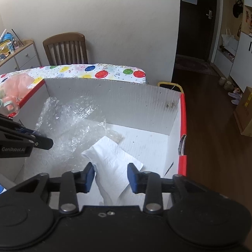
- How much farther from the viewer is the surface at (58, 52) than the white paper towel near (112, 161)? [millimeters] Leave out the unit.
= 872
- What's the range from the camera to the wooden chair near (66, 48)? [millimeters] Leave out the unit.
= 1077
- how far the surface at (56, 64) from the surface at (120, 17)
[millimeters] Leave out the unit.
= 729
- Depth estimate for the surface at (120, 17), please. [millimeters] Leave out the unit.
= 877
